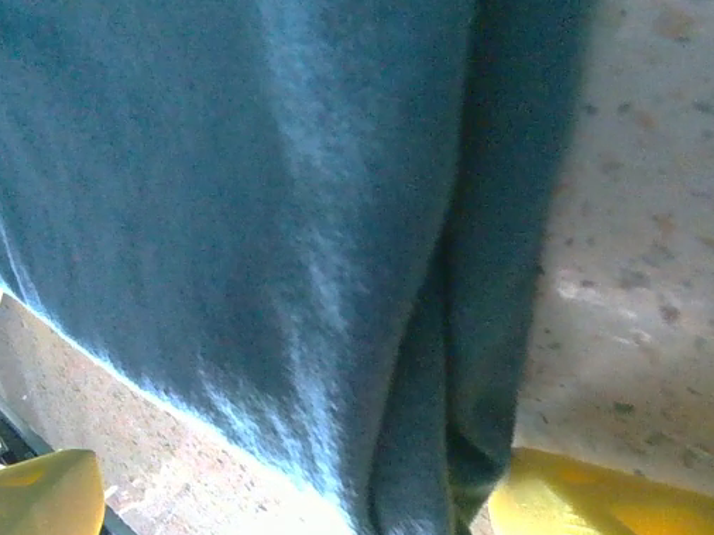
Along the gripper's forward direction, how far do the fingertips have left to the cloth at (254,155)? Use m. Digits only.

0.012

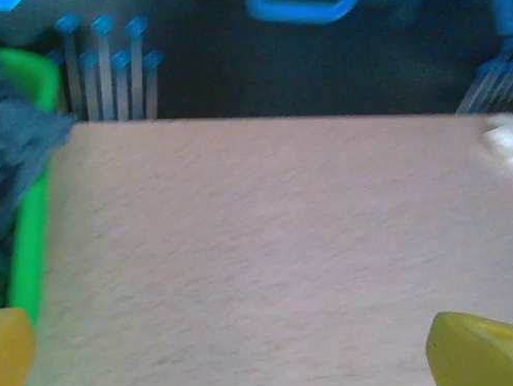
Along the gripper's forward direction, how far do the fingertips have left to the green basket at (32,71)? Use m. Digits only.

0.344

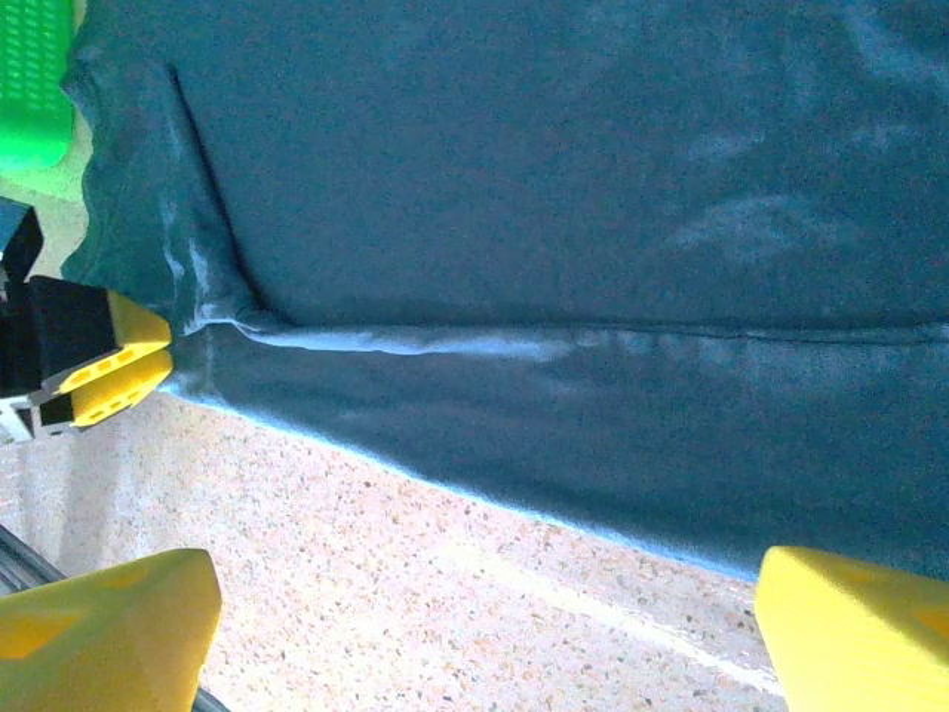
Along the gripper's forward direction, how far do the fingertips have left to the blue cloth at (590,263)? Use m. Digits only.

0.153

